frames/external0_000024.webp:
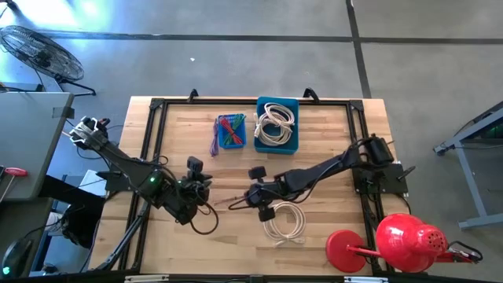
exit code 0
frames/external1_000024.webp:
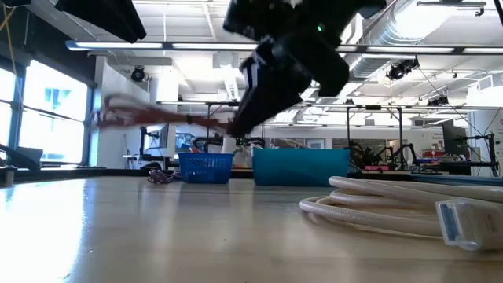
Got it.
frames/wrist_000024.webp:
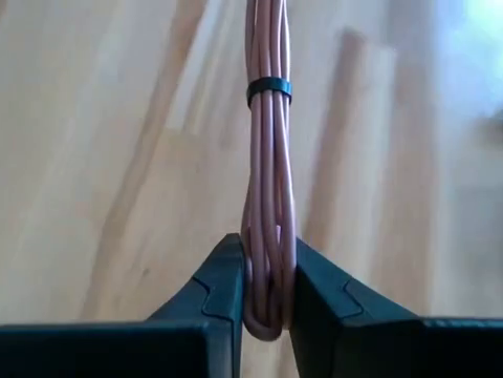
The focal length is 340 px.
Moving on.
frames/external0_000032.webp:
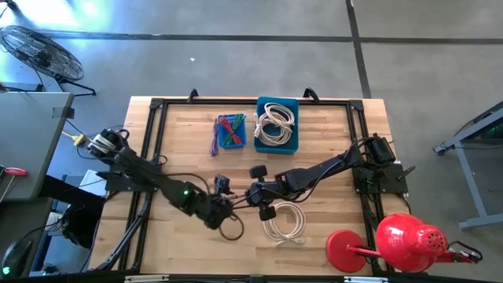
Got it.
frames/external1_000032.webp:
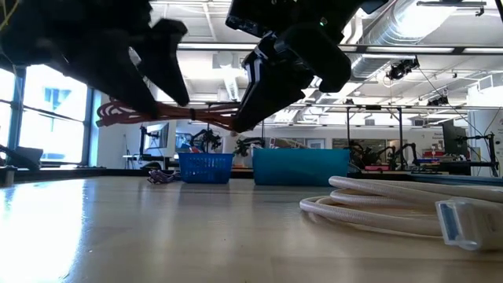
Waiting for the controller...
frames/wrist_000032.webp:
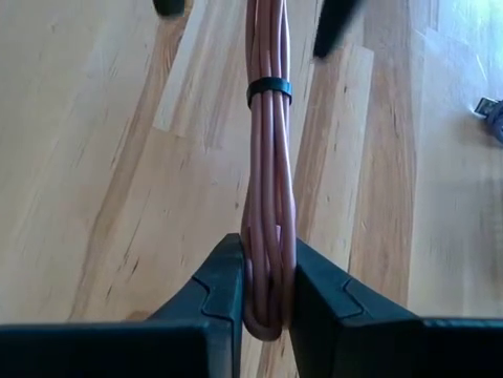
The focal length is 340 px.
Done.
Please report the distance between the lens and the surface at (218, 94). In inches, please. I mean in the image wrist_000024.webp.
7.5 inches
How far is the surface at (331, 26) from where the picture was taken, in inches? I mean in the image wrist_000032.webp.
3.8 inches
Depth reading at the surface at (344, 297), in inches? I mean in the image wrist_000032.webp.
2.6 inches
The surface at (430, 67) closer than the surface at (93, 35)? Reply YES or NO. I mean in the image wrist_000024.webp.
NO
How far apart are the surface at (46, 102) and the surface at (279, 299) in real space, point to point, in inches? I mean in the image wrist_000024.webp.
5.8 inches
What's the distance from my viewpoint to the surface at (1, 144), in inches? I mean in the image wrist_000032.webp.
6.1 inches
